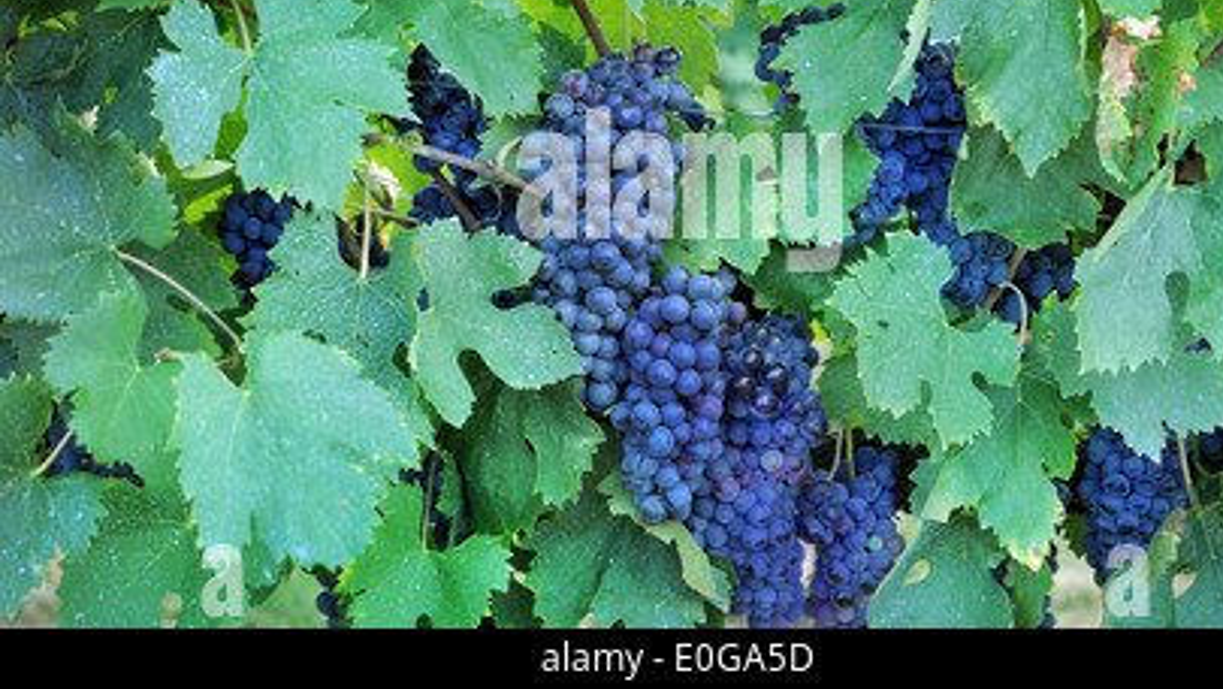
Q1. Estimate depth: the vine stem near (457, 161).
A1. 1.040 m

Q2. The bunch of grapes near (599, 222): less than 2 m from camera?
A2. yes

